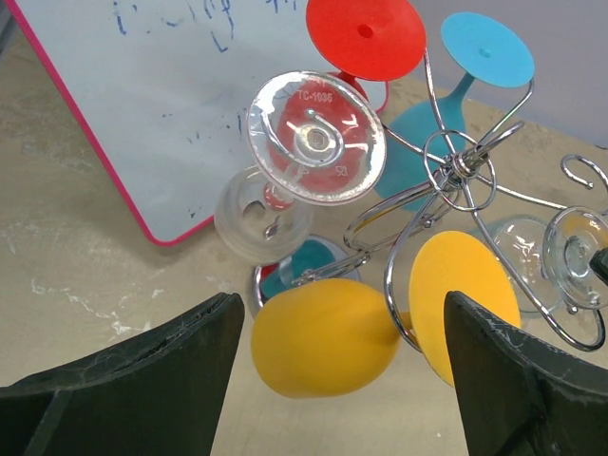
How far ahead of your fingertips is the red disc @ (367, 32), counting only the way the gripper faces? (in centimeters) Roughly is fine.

Roughly 17 centimeters ahead of the tips.

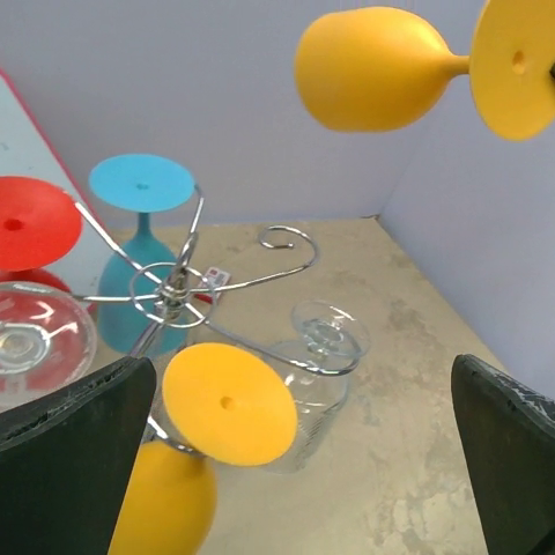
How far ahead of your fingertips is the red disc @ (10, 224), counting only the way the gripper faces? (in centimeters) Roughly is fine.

Roughly 14 centimeters ahead of the tips.

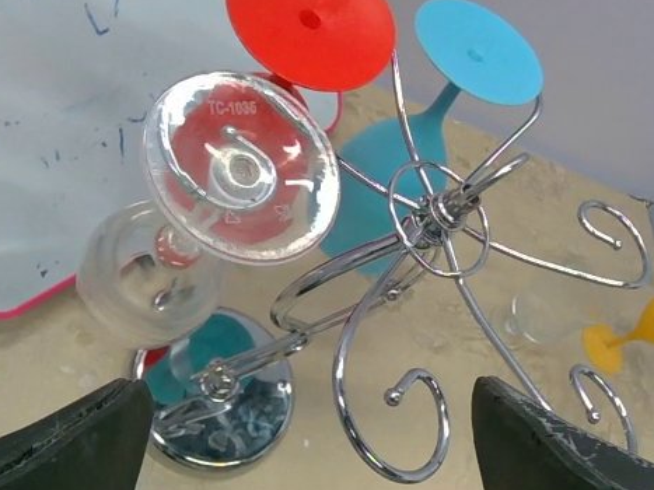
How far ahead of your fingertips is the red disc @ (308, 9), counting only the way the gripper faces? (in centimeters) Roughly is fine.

Roughly 18 centimeters ahead of the tips.

